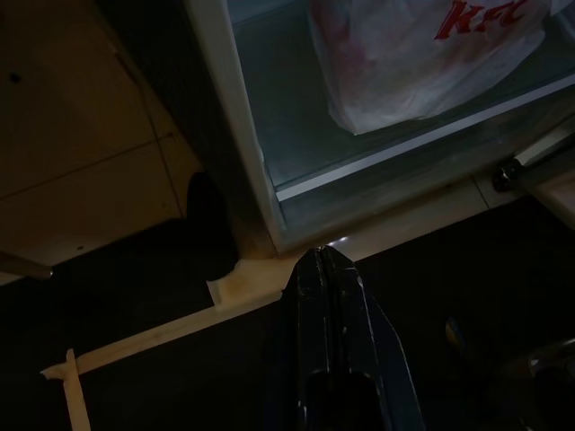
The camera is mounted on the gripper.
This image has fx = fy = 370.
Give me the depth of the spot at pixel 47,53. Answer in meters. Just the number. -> 0.807
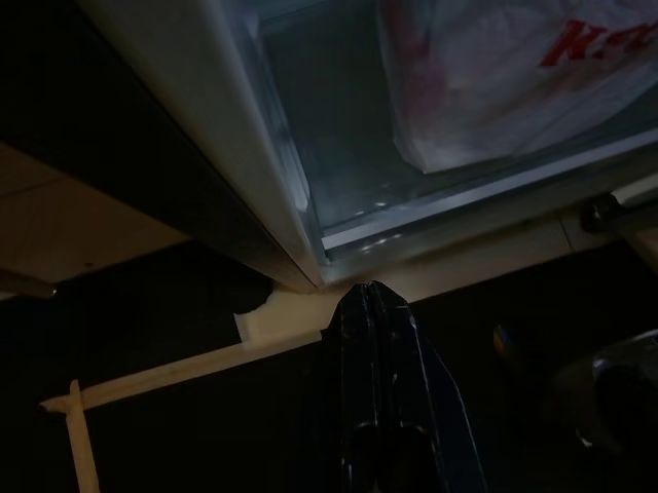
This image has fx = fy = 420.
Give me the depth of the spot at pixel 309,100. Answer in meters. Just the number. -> 0.375
